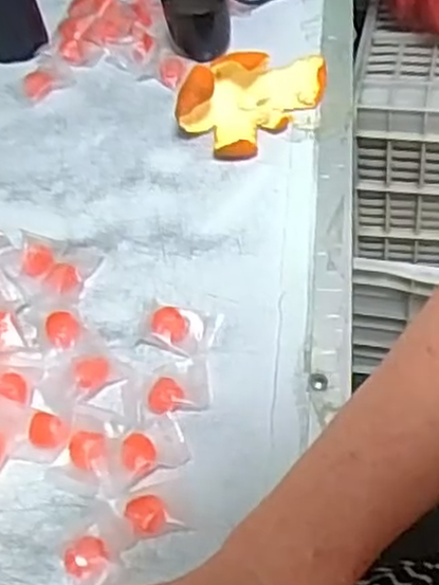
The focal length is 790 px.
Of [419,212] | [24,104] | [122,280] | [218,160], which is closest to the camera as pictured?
[122,280]

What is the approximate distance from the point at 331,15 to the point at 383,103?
18.0cm

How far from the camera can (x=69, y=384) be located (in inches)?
18.51

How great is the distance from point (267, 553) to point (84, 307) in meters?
0.23

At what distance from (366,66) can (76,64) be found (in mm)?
348

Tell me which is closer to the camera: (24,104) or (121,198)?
(121,198)

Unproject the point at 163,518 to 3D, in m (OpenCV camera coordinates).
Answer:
(-0.029, 0.118, 0.413)

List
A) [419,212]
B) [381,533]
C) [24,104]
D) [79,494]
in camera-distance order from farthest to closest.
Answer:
[419,212], [24,104], [79,494], [381,533]

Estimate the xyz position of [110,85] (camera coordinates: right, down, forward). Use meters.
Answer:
(-0.088, -0.170, 0.664)

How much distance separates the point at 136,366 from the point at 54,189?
0.18 metres

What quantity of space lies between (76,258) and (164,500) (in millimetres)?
190

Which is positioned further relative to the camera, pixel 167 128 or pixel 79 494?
pixel 167 128

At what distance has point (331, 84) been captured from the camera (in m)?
0.62

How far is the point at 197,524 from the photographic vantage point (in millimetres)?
419

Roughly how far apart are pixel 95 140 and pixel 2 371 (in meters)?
0.23

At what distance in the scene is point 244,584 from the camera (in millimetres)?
347

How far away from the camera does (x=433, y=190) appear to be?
0.91m

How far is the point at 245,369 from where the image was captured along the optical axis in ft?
1.55

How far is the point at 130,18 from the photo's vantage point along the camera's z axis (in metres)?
0.69

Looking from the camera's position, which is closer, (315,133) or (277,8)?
(315,133)

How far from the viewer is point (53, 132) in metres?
0.63

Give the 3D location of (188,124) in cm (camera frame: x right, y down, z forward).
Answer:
(-2.1, -12.3, 58.6)

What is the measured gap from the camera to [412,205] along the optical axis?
93.5 centimetres
